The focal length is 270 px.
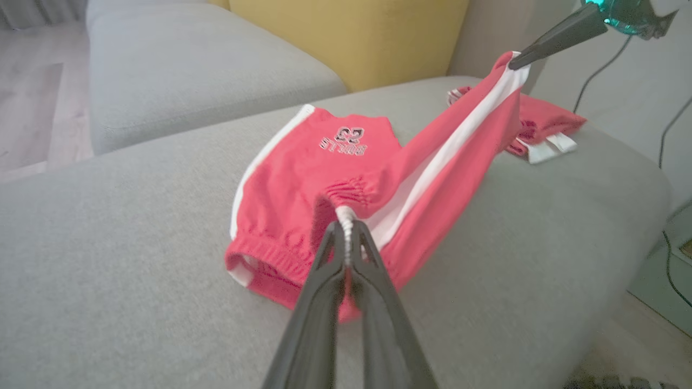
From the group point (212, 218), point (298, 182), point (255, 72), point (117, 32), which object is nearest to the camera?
point (212, 218)

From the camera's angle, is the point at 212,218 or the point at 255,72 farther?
the point at 255,72

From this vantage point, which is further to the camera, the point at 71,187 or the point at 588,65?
the point at 588,65

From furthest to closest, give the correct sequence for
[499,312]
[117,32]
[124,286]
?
[117,32]
[499,312]
[124,286]

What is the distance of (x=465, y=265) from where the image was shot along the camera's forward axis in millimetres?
248

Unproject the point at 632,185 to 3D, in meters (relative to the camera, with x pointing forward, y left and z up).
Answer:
(0.372, -0.426, 0.031)

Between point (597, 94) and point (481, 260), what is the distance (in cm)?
79.9

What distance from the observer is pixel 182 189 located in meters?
0.283

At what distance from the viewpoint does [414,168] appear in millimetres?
149

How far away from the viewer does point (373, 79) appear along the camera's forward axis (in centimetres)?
68.2

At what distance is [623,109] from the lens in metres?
0.663

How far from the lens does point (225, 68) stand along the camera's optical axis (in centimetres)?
58.2

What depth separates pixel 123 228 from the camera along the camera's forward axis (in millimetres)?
243

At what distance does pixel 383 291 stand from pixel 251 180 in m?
0.221

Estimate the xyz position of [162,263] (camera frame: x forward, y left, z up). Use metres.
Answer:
(0.220, 0.156, -0.048)

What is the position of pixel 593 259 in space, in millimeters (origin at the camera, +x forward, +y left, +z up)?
(280, -273, -59)

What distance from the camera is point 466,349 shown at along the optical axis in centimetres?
20.4

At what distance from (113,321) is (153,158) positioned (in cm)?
21.8

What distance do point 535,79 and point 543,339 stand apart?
867mm

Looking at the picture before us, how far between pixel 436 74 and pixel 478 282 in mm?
707

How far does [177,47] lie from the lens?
64.4cm

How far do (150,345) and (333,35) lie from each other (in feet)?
2.559

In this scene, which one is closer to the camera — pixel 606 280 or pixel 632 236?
pixel 606 280
